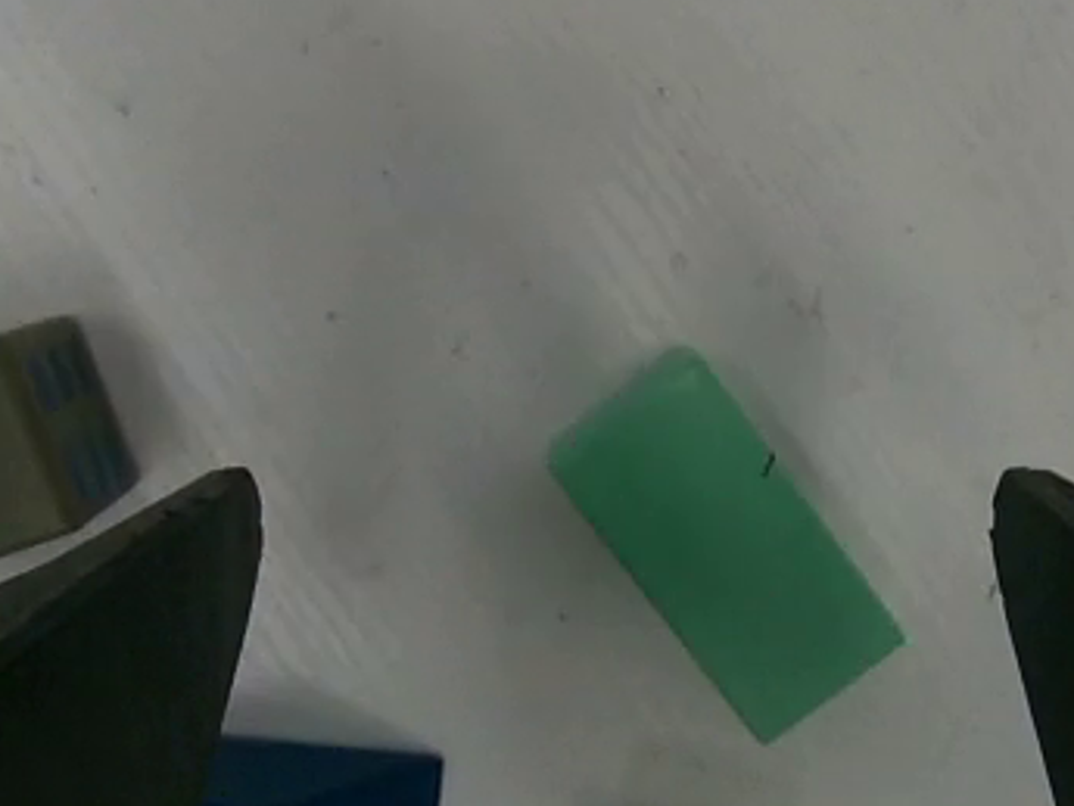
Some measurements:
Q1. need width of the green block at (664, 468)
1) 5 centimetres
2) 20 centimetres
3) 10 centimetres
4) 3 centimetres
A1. 4

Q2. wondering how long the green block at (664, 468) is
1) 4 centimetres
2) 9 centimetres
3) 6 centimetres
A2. 3

